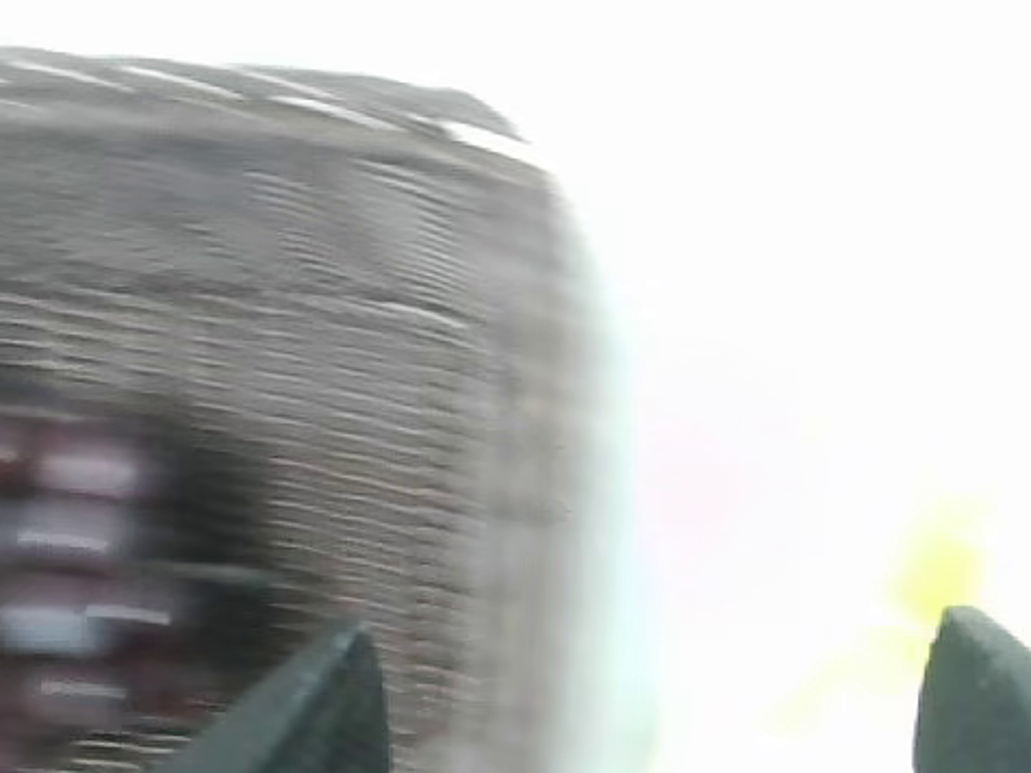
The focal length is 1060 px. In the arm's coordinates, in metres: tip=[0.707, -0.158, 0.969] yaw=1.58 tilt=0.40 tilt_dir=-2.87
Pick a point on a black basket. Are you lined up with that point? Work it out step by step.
Black basket: pixel (357, 328)
Spot straight below the gripper: (711, 548)
Offset right in the picture ≈ -0.097 m
Offset up in the picture ≈ 0.062 m
Picture right, in the arm's axes = (cos(yaw), sin(yaw)) = (cos(1.58), sin(1.58)) = (-0.009, 1.000)
Picture up, in the arm's axes = (-sin(yaw), cos(yaw)) = (-1.000, -0.009)
Move = offset right * picture right + offset up * picture up = -0.097 * (-0.009, 1.000) + 0.062 * (-1.000, -0.009) = (-0.061, -0.098) m
Target = tip + move = (0.707, -0.158) + (-0.061, -0.098) = (0.646, -0.256) m
Distance to move = sqrt((-0.061)^2 + (-0.098)^2) = 0.115 m
Lined up (within 0.02 m)? 0.115 >= 0.02, so no
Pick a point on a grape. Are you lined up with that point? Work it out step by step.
Grape: pixel (53, 546)
Spot straight below the gripper: (711, 548)
Offset right in the picture ≈ -0.167 m
Offset up in the picture ≈ 0.005 m
Picture right, in the arm's axes = (cos(yaw), sin(yaw)) = (cos(1.58), sin(1.58)) = (-0.009, 1.000)
Picture up, in the arm's axes = (-sin(yaw), cos(yaw)) = (-1.000, -0.009)
Move = offset right * picture right + offset up * picture up = -0.167 * (-0.009, 1.000) + 0.005 * (-1.000, -0.009) = (-0.003, -0.167) m
Target = tip + move = (0.707, -0.158) + (-0.003, -0.167) = (0.704, -0.325) m
Distance to move = sqrt((-0.003)^2 + (-0.167)^2) = 0.167 m
Lined up (within 0.02 m)? 0.167 >= 0.02, so no
